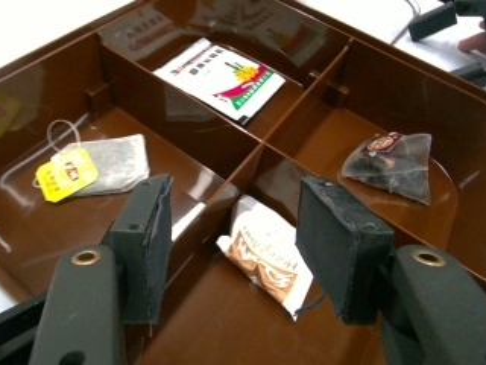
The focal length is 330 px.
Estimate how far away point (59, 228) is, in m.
0.184
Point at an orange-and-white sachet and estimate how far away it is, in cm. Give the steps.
Location: (265, 257)
Opposite edges: (233, 217), (309, 287)
Span in pixels = sqrt((309 - 233)^2 + (287 - 217)^2) = 103 px
Actual span ≈ 5.5 cm
Distance from the camera = focal length * actual span / span in pixels = 330 * 5.5 / 103 = 17.6 cm
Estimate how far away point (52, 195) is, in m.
0.190
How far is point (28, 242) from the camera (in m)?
0.178
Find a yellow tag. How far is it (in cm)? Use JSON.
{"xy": [66, 174], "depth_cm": 19.6}
